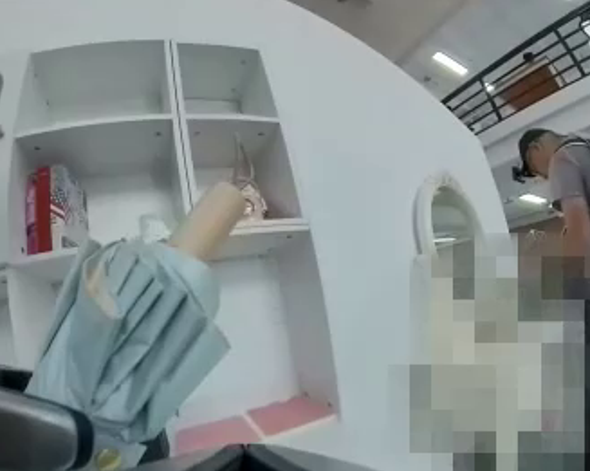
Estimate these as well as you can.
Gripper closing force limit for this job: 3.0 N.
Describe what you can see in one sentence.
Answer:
A folded light blue umbrella is held in front of white shelves with a few items on them, while a person in a dark cap stands off to the right.
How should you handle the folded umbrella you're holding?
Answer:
Keep a steady but gentle grip so the light blue fabric doesn't get snagged or torn.
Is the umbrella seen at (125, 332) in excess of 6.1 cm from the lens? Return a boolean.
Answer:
True
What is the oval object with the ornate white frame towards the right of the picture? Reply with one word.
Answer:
Mirror
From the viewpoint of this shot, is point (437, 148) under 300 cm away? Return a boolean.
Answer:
True
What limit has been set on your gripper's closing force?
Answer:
3.0 N
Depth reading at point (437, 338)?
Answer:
106 cm.
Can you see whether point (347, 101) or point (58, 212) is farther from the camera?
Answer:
Point (347, 101).
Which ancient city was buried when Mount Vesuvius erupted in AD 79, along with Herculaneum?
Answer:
Pompeii
